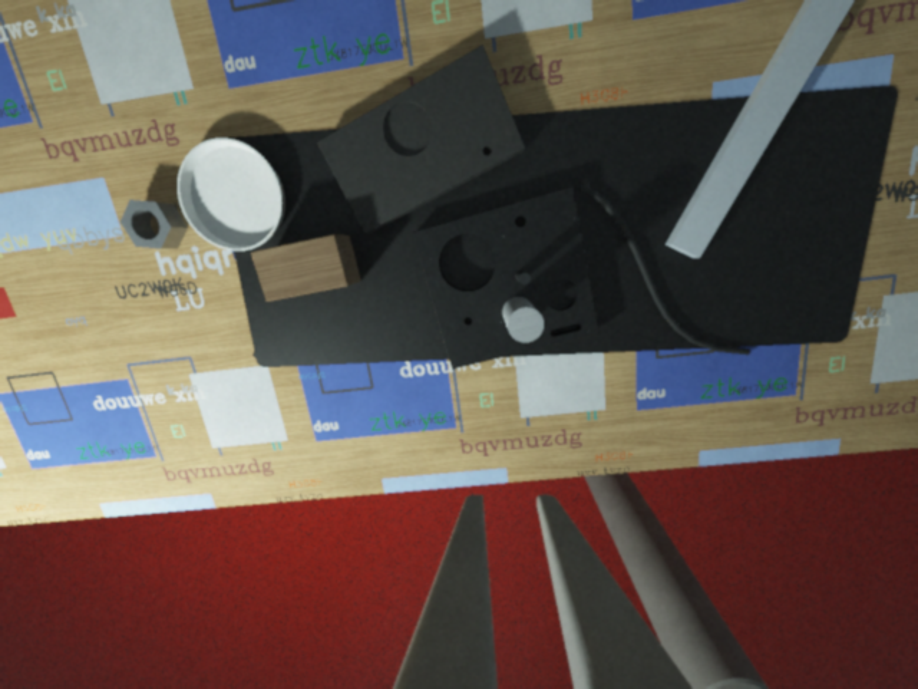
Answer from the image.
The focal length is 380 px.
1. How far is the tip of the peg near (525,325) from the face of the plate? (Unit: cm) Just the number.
5.6
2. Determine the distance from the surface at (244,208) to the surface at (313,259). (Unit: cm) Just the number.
8.9
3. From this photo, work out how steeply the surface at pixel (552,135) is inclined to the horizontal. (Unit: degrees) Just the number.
0
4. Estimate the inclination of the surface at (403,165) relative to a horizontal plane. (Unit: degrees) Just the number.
0
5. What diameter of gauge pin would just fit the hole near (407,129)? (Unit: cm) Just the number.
3.9
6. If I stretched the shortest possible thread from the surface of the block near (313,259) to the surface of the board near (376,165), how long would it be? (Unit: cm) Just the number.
1.7
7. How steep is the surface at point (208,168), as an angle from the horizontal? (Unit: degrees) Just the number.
0
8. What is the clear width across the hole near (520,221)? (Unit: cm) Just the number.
0.9
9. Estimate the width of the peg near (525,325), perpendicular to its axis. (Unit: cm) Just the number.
2.6
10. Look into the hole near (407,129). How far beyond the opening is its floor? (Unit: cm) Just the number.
0.4
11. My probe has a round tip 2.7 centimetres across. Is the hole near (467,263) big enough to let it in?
yes
